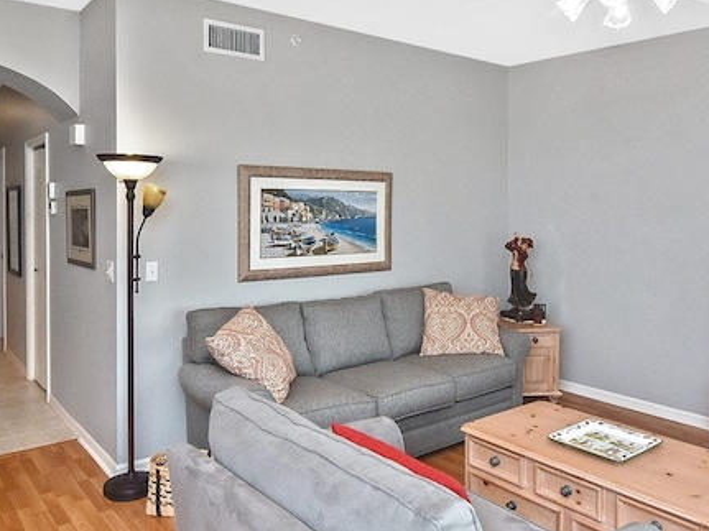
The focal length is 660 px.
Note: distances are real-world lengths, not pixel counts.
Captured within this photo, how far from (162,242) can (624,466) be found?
2.65 metres

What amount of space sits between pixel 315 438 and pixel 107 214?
2.51 m

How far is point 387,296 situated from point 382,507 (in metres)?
3.19

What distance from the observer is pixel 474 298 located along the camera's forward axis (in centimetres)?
469

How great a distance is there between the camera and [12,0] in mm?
3895

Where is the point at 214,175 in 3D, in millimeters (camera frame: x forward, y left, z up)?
(3985, 829, 535)

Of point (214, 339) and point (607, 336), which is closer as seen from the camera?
point (214, 339)

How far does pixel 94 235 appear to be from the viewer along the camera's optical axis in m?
3.95

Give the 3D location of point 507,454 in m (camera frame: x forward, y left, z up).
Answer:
(2.92, -0.68, -0.85)

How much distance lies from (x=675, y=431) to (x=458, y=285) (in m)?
1.91

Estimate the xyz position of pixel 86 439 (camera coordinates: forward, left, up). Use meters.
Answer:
(4.15, 1.68, -1.09)

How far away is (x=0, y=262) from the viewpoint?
7.40 metres

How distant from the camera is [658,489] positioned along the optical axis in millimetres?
2387

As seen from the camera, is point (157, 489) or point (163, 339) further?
point (163, 339)

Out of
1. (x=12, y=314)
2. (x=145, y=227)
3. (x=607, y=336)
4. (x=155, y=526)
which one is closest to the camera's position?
(x=155, y=526)

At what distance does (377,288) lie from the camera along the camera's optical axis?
15.9 feet

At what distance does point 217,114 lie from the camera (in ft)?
13.1

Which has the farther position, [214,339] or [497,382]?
[497,382]

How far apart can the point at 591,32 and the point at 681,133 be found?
94 cm

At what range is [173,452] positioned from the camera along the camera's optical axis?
2070mm

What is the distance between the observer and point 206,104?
12.9ft

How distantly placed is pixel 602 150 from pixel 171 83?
3185mm

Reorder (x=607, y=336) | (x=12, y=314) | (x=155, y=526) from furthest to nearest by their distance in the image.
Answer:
(x=12, y=314), (x=607, y=336), (x=155, y=526)
